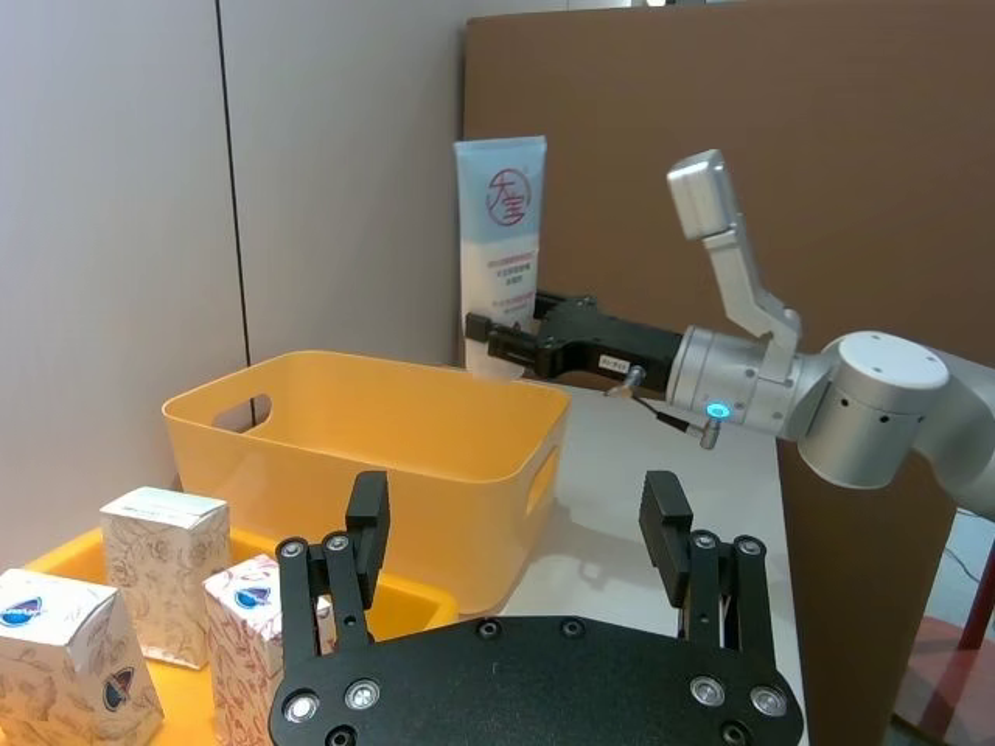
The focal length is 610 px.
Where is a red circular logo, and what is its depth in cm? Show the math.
Pixel: (509, 190)
Edge pixels: (509, 168), (509, 224)
Apparent size = 224 − 168 = 56 px
Actual size ≈ 3.7 cm
Distance from the camera = focal length × actual size ÷ apparent size = 610 × 3.7 ÷ 56 = 40.3 cm
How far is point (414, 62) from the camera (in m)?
0.767
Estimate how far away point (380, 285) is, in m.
0.781
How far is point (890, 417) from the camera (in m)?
0.346
